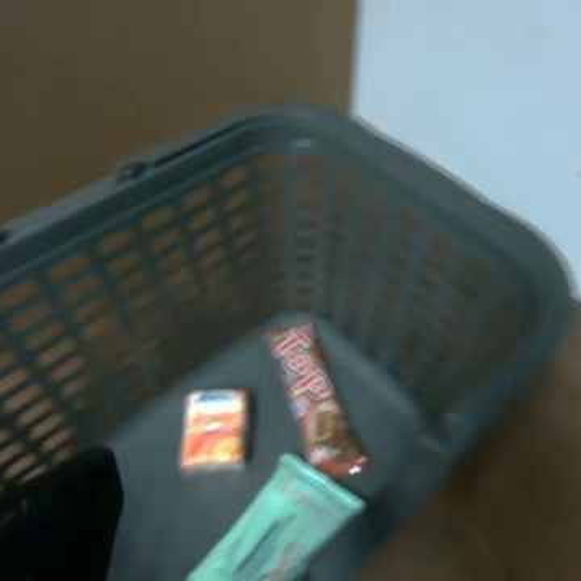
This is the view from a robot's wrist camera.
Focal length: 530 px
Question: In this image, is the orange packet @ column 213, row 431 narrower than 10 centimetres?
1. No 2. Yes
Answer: 2. Yes

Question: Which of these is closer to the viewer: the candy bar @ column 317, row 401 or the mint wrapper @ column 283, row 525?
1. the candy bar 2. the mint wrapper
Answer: 2. the mint wrapper

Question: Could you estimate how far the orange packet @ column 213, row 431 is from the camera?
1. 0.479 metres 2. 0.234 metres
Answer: 1. 0.479 metres

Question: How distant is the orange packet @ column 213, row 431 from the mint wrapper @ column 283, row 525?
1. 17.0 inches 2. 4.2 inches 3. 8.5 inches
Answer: 2. 4.2 inches

